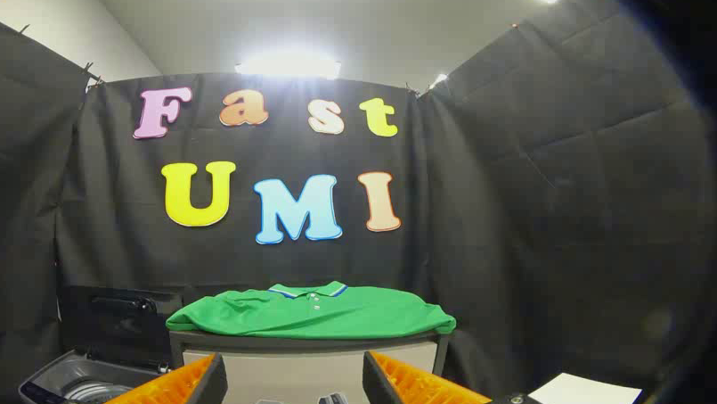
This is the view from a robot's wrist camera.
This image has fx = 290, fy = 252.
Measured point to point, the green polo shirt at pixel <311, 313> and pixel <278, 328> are 6.9cm apart.
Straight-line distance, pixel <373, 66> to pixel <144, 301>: 330.1cm.
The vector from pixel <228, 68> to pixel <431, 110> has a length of 250.3cm.
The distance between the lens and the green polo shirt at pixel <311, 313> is 38.5cm.
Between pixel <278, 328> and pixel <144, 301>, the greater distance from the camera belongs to pixel <144, 301>.
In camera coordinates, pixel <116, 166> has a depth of 93.7cm.
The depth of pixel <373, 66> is 299.8cm.
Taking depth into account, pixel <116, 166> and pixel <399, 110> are 140.1cm apart.
